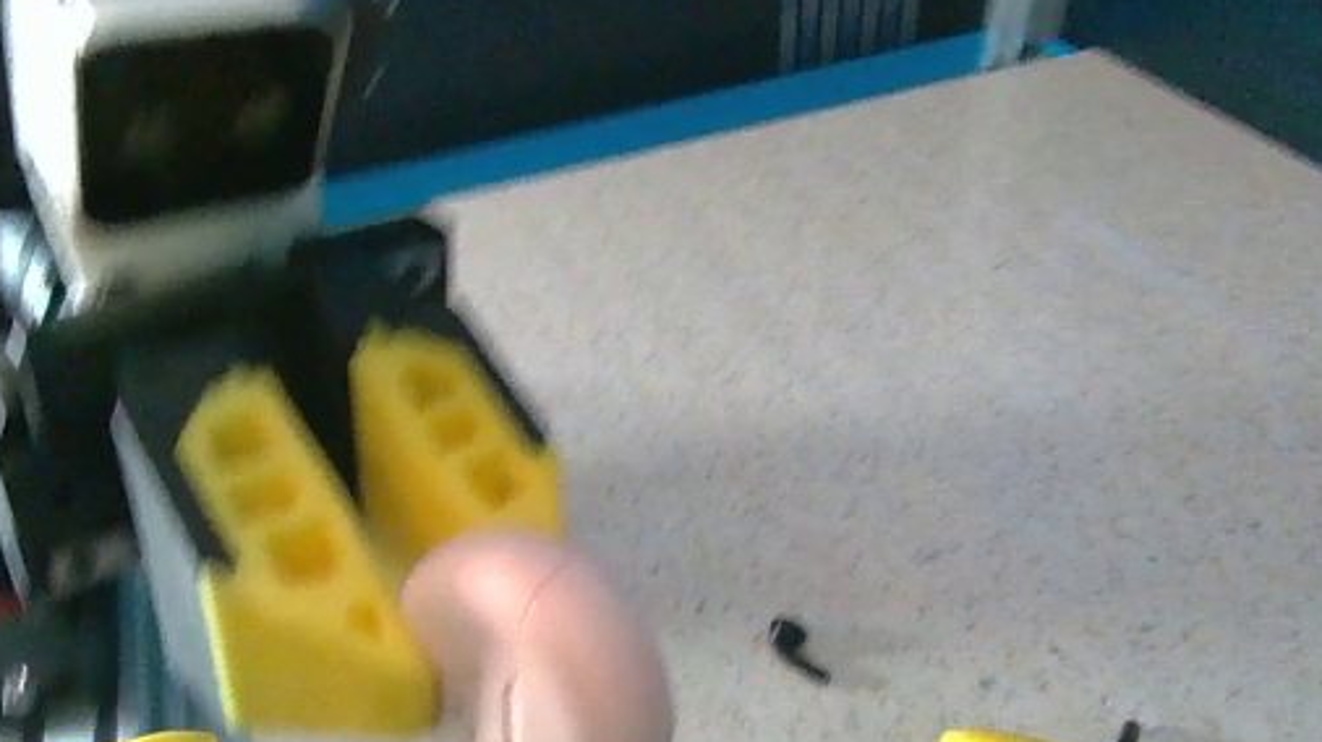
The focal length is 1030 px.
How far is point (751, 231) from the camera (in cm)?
65.1
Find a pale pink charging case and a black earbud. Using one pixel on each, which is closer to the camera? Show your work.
Pale pink charging case: at (552, 738), depth ≈ 14.2 cm
Black earbud: at (785, 633), depth ≈ 41.5 cm
Comparison: 14.2 < 41.5
Answer: pale pink charging case
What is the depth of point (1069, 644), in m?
0.41
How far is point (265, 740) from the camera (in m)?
0.41
